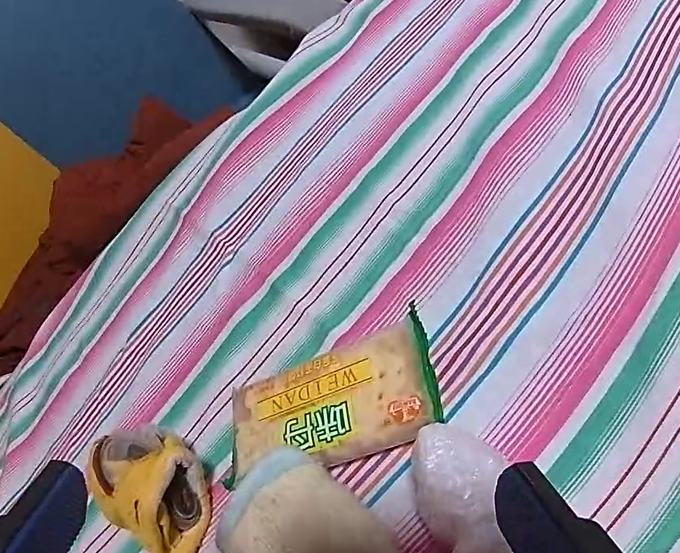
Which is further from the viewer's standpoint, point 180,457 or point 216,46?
point 216,46

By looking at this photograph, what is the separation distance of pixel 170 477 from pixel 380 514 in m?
0.097

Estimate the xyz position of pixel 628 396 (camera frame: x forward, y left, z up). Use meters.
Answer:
(0.160, -0.110, -0.042)

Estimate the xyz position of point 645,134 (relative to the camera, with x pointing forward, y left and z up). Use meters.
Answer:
(0.208, -0.156, 0.074)

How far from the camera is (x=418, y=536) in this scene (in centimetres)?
17.1

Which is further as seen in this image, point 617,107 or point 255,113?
point 255,113

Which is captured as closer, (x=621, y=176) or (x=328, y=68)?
(x=621, y=176)

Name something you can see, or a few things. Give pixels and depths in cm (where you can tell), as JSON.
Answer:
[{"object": "green-edged cracker packet", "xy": [339, 406], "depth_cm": 20.1}, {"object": "clear bubble-wrap roll", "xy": [467, 527]}, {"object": "yellow sock", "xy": [151, 499], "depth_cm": 19.7}, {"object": "cream sock", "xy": [309, 552], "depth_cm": 14.7}]

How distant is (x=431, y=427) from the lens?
158 millimetres

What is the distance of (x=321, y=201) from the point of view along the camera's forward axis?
0.983 ft

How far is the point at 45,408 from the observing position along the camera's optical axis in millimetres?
348

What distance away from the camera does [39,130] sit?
0.746 meters

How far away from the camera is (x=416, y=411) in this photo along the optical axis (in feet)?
0.609

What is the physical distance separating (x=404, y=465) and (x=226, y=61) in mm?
849

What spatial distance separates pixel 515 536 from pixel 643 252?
5.66 inches

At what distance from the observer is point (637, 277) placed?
0.591 ft

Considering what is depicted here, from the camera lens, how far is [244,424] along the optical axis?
0.221 metres

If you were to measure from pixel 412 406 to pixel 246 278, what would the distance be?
0.149 metres
